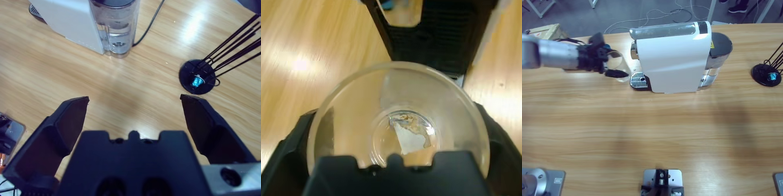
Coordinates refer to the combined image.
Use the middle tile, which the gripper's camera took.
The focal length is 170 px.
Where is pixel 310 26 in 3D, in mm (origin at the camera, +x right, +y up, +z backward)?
(-135, 117, -302)

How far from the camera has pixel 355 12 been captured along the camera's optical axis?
0.945 ft

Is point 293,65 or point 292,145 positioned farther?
point 293,65

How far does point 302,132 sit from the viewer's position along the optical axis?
0.290ft

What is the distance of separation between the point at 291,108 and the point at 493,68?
0.919ft

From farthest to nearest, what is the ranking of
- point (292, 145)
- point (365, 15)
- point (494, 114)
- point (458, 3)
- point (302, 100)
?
1. point (365, 15)
2. point (302, 100)
3. point (494, 114)
4. point (458, 3)
5. point (292, 145)

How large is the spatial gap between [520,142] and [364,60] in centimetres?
21.8

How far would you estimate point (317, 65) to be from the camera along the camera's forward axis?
0.897ft

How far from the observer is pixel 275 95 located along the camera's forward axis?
27.4 centimetres

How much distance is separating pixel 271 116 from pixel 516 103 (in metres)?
0.330

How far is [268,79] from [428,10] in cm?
28.2

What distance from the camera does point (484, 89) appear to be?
204mm

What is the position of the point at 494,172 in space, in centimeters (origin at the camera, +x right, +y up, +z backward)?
(5.1, -3.7, -8.1)

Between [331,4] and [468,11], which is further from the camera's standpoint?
[331,4]

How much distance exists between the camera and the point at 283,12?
0.328m

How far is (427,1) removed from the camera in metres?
0.112

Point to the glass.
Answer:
(401,108)

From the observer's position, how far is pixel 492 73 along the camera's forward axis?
8.16 inches
